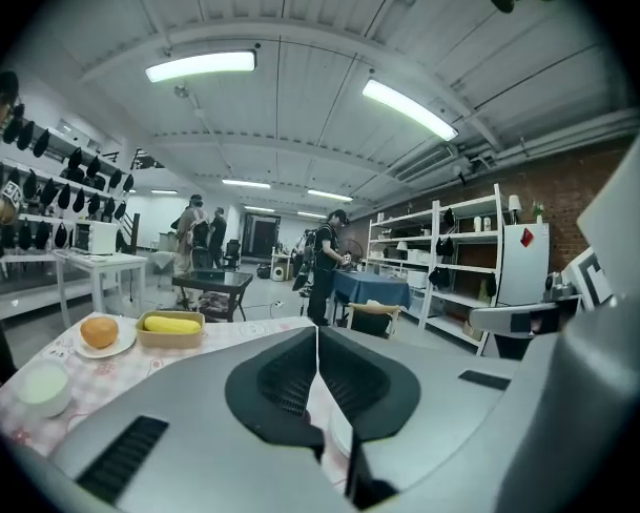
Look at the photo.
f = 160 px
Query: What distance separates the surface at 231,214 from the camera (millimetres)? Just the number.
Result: 4864
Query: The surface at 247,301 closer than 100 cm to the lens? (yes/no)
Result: No
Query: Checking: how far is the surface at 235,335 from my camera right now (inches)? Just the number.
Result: 15.1
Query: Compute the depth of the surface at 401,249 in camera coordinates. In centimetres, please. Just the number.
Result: 296.7
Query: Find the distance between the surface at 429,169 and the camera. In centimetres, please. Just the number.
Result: 239.7
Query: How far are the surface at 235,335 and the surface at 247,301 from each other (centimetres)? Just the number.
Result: 252.3
